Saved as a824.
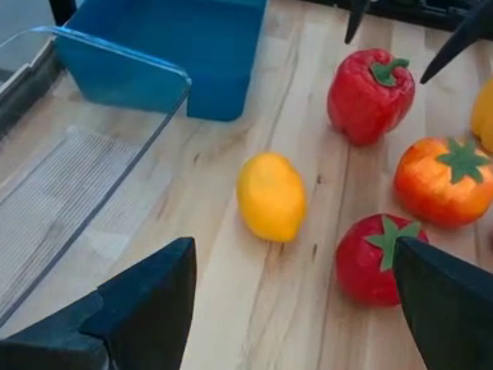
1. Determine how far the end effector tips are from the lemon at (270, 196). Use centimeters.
roughly 20.7 cm
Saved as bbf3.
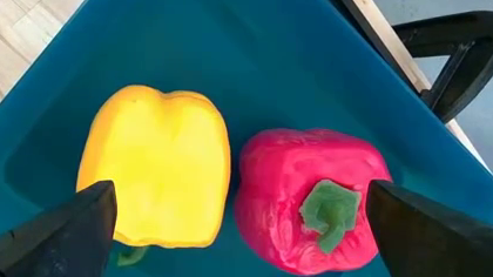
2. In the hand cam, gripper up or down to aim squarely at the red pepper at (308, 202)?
down
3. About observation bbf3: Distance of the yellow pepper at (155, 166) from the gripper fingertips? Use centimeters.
roughly 5.9 cm
